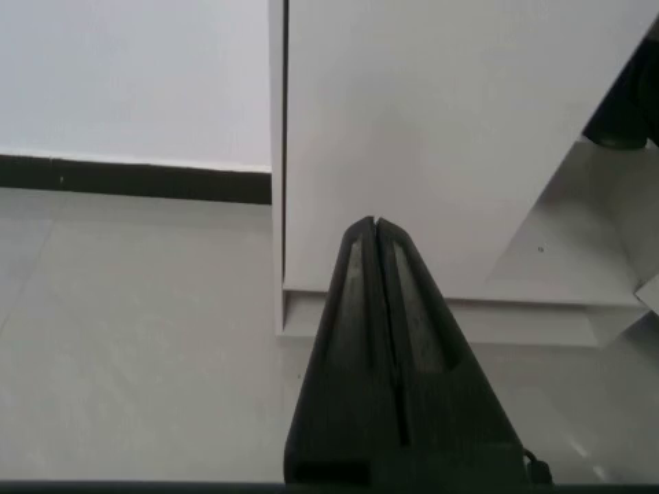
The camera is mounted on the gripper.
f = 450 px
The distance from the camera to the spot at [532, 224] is 50 cm.
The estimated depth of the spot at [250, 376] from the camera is 50 cm.
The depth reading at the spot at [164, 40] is 46 cm.
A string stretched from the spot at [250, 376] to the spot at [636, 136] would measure 43 cm.
